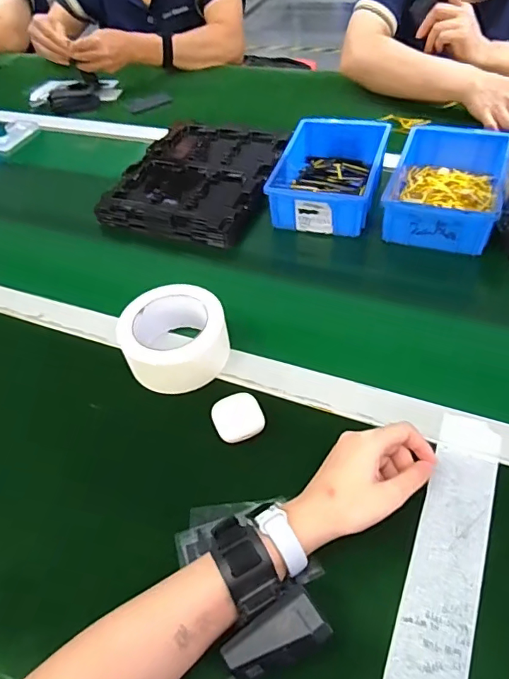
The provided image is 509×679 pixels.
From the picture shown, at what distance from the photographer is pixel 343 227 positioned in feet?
2.117

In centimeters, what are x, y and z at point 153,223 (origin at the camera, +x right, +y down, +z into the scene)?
(-14.7, -16.4, 69.0)

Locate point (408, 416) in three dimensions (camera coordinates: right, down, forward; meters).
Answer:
(0.148, 0.075, 0.455)

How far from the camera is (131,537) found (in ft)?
1.383

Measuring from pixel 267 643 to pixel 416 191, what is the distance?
59.6 cm

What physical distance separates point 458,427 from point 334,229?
320 millimetres

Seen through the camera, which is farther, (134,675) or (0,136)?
(0,136)

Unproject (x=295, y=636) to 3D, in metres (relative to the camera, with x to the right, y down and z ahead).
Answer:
(0.027, 0.195, 0.301)

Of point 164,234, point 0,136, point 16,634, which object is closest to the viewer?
point 16,634

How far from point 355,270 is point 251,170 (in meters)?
0.225

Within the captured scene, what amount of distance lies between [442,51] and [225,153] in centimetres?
43.9

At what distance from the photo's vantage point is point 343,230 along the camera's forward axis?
648 mm

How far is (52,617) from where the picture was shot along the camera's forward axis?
37.6 cm

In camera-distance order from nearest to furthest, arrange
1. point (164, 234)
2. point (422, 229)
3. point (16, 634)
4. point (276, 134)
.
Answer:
point (16, 634) < point (422, 229) < point (164, 234) < point (276, 134)

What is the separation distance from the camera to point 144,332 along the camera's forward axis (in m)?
0.538

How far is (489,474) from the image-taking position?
41.1 cm

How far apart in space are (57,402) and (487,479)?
1.426 feet

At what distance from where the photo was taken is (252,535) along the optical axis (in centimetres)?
34.0

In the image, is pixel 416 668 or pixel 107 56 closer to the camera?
pixel 416 668

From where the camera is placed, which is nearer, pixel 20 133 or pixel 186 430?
pixel 186 430

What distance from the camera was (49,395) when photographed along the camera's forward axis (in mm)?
519

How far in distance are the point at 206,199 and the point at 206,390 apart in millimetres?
348

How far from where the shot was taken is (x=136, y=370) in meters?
0.484
